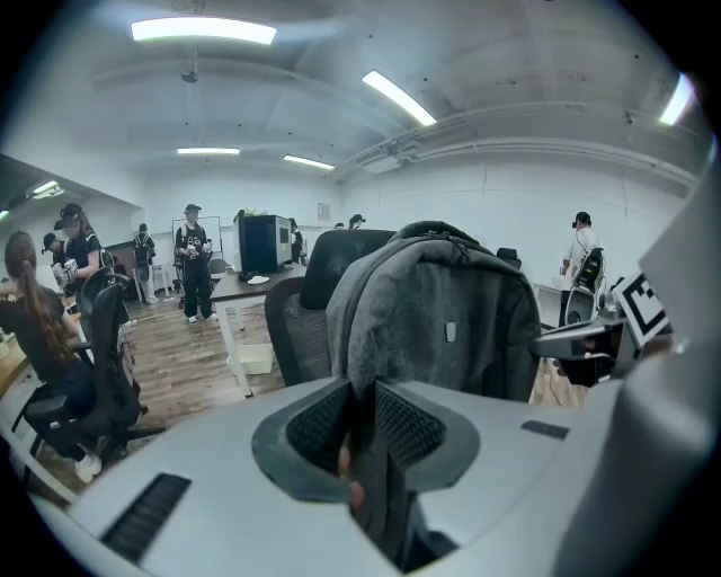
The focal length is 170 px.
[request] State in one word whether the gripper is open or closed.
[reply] Closed
[request] What is the depth value of the spot at pixel (327,225)? A rough figure will do.
[reply] 5.6 m
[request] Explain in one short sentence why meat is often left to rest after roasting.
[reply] Resting lets the juices settle so the meat stays moist when cut.
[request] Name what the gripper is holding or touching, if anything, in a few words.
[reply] Possibly the grey backpack
[request] Check if the spot at pixel (334,158) is closer to camera than the chair @ (303,303). Return a boolean.
[reply] false
[request] So how far away from us is the spot at pixel (248,167) in this picture? A rough figure will do.
[reply] 3.6 m
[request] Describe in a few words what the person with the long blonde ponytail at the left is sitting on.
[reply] An office chair, but the ponytail is reddish-brown
